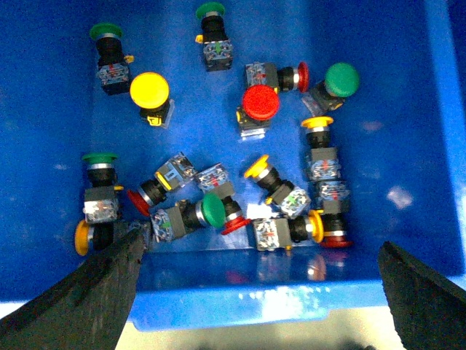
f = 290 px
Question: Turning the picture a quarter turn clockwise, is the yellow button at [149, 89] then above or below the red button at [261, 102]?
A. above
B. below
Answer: A

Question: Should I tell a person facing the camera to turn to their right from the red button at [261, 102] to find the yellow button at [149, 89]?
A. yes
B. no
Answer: A

